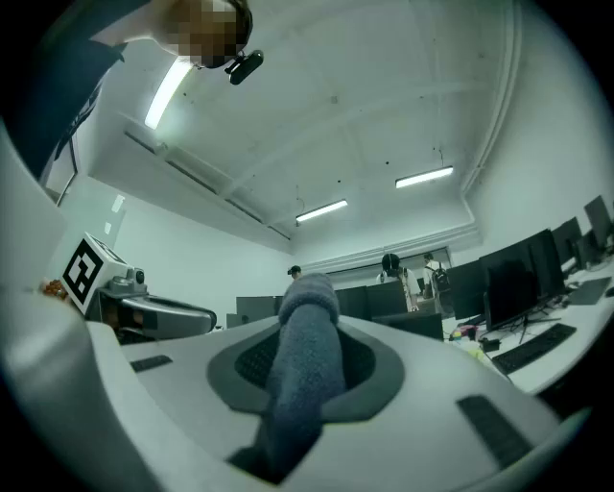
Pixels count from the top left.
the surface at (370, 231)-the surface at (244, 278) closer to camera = surface at (244, 278)
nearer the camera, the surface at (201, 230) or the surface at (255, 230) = surface at (201, 230)
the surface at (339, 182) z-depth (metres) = 2.95
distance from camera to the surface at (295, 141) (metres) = 2.07
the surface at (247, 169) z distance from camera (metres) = 2.44
